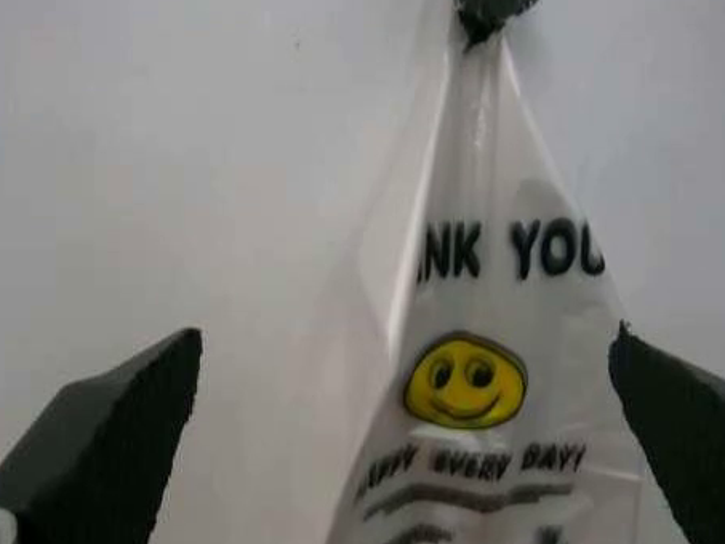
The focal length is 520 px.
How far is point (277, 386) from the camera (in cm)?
39.9
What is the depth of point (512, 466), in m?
0.444
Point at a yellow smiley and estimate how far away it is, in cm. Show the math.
Pixel: (468, 383)
Edge pixels: (414, 366), (522, 402)
Apparent size = √((522 - 414)² + (402 - 366)²) = 114 px
Real size ≈ 9.2 cm
Depth = focal length · real size / apparent size = 520 · 9.2 / 114 = 42.0 cm
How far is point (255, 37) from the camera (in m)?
0.339
